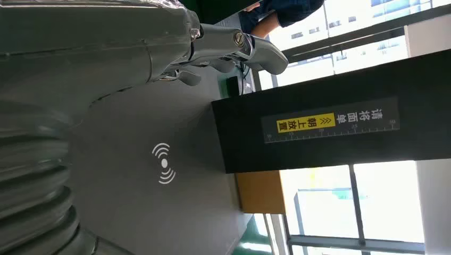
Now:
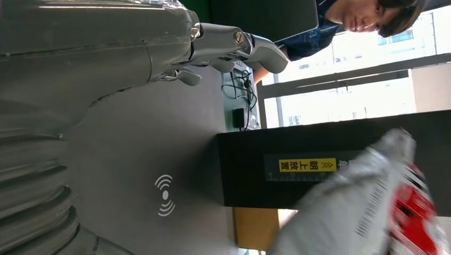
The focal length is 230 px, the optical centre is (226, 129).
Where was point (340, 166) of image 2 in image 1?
[338, 120]
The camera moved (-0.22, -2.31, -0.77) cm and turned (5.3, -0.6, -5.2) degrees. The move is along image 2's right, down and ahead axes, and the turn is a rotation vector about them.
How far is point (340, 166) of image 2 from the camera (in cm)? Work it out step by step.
Same point in image 1: (338, 120)
Lens distortion: small
Without the rotation = (338, 120) rotated by (-5.3, 0.6, 5.2) degrees = (341, 152)
Disparity in y = 152 − 166 = -14 px
Pixels from centre = 152 − 129 = 23 px
Depth = (focal length × move down − pixels from centre × move ahead) ÷ disparity = (230 × (-2.31) − 23 × (-0.77)) ÷ (-14) = (-531.3 − (-17.71)) ÷ (-14) = -513.59 ÷ (-14) = 36.7 cm
